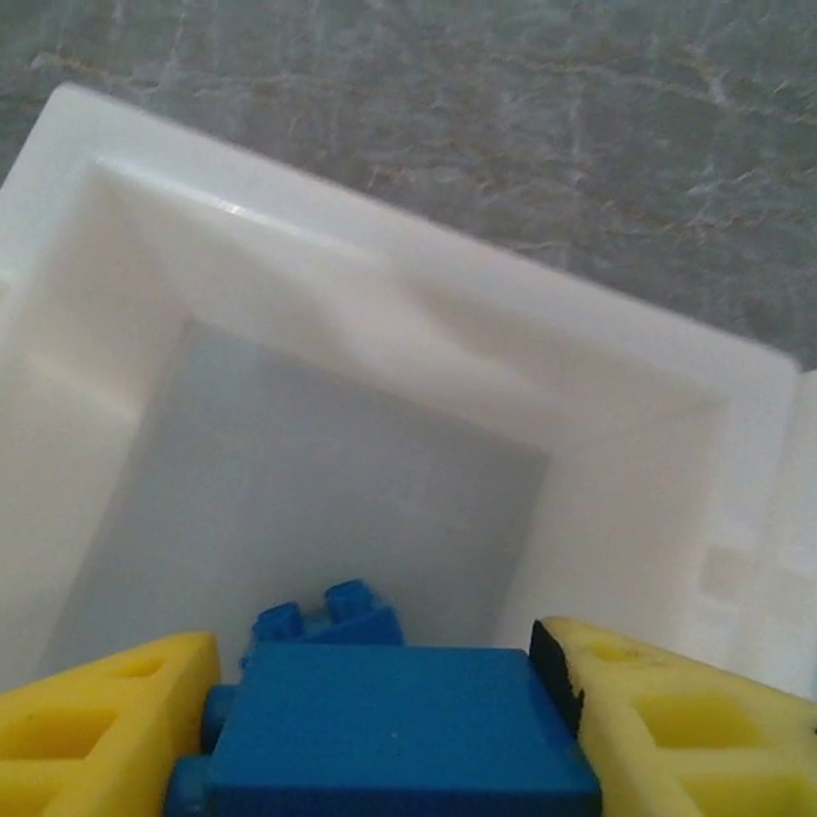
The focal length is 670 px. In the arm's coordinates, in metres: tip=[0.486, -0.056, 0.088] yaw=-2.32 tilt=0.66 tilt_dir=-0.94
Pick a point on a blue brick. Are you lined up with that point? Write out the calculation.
Blue brick: at (399, 732)
Where the gripper would land if it went straight down: (381, 657)
Offset right in the picture ≈ -0.002 m
Offset up in the picture ≈ -0.004 m
Picture right, in the arm's axes = (cos(yaw), sin(yaw)) = (cos(-2.32), sin(-2.32)) = (-0.681, -0.732)
Picture up, in the arm's axes = (-sin(yaw), cos(yaw)) = (0.732, -0.681)
Move = offset right × picture right + offset up × picture up = -0.002 × (-0.681, -0.732) + (-0.004) × (0.732, -0.681) = (-0.002, 0.004) m
New position = tip + move = (0.486, -0.056) + (-0.002, 0.004) = (0.484, -0.052) m
Length of the move = √((-0.002)² + 0.004²) = 0.004 m
Lined up (within 0.02 m)? 0.004 < 0.02, so yes
